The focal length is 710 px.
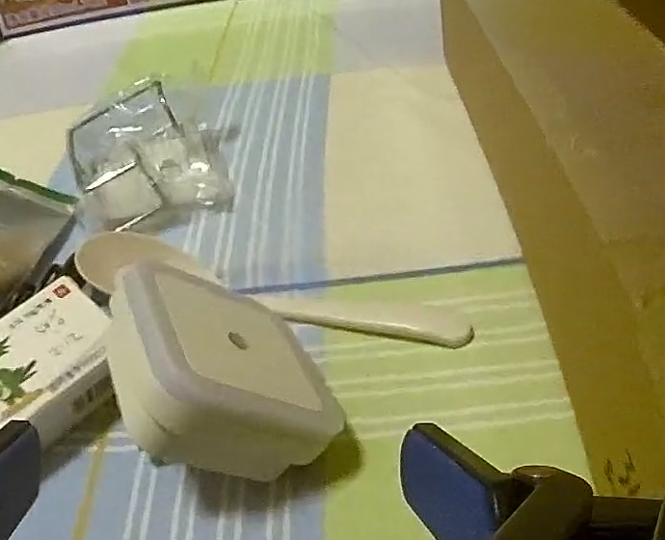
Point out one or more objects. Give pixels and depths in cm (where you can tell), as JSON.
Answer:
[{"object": "cardboard box", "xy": [637, 212], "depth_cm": 15.5}, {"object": "white plug adapter", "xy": [223, 376], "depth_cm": 19.0}, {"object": "checked worktop", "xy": [415, 96], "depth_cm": 38.2}, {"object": "plastic spoon", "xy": [290, 309]}]

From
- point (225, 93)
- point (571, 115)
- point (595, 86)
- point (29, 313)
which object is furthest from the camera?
point (225, 93)

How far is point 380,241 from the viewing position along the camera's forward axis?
297 mm

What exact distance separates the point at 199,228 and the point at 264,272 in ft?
0.148

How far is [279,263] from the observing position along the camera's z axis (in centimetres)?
29.3

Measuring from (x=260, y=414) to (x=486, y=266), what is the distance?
12.5 centimetres

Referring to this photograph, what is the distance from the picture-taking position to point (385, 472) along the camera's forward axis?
216 millimetres

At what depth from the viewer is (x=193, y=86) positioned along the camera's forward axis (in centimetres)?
41.7

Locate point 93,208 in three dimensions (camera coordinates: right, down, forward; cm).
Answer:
(-10.7, -2.8, 31.2)

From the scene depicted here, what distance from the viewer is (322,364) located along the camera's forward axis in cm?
25.2

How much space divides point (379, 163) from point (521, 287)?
0.102m

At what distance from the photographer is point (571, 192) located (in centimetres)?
20.0

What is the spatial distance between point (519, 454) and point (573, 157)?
9.1 cm

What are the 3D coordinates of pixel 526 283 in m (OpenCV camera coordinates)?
(0.075, 0.005, 0.271)

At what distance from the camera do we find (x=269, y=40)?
45.3 cm

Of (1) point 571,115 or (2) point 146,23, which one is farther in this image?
(2) point 146,23

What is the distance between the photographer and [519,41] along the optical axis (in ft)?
0.749

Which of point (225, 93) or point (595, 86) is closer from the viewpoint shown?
point (595, 86)
